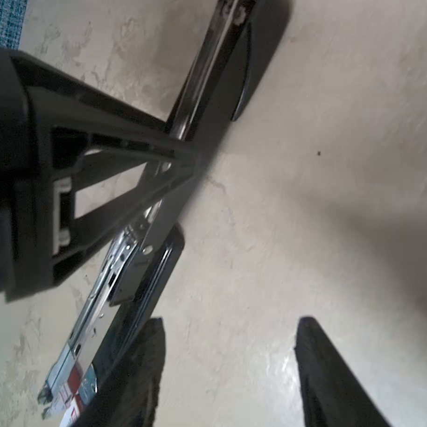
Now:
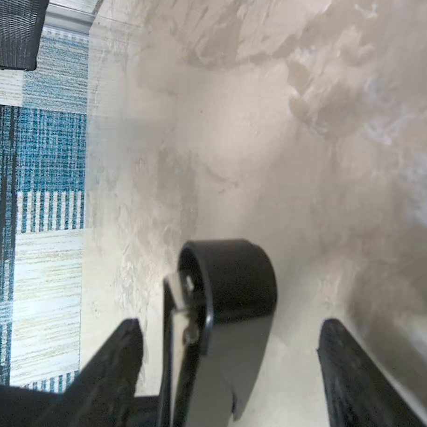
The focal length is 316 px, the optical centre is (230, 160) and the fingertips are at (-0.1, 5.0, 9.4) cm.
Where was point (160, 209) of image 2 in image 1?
[158, 74]
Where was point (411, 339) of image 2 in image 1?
out of view
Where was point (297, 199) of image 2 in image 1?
[383, 49]
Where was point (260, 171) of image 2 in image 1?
[335, 24]
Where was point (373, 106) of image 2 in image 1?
out of view
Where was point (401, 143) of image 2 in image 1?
out of view
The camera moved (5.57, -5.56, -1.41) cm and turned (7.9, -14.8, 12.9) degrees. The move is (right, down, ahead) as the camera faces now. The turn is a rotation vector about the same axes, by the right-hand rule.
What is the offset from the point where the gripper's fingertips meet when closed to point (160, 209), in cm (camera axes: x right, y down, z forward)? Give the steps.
Same point in image 1: (158, 74)
Lens distortion: small, but non-square pixels can throw off triangulation
Depth ≈ 24.9 cm
Right of the camera ≈ -5.5 cm
Down from the camera ≈ 3.6 cm
Offset = (right, down, depth) − fingertips = (-5.5, 3.6, 24.9) − (-0.1, 5.0, 9.4) = (-5.4, -1.4, 15.5) cm
Between the fingers? no
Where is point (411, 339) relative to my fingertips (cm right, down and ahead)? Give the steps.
Same point in image 1: out of view, so can't triangulate
Depth ≈ 8.8 cm
Right of the camera ≈ 5.1 cm
Down from the camera ≈ 4.7 cm
Offset = (right, down, depth) − fingertips = (5.1, 4.7, 8.8) − (-0.1, 5.0, 9.4) = (5.2, -0.3, -0.6) cm
Between the fingers? no
